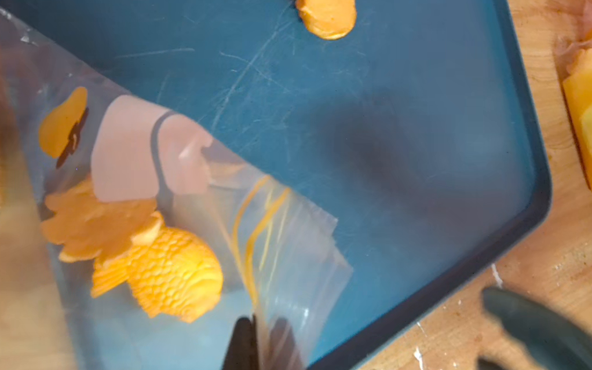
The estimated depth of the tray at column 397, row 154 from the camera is 11.0 inches.
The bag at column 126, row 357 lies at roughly 7.3 inches from the camera.
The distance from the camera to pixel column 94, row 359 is 7.1 inches.
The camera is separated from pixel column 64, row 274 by 6.7 inches.
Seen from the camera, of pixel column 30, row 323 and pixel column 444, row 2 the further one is pixel column 444, row 2.
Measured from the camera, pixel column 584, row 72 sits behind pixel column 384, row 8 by 5.1 inches.
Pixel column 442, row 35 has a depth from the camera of 12.1 inches.
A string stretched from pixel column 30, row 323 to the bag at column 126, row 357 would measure 1.7 inches.
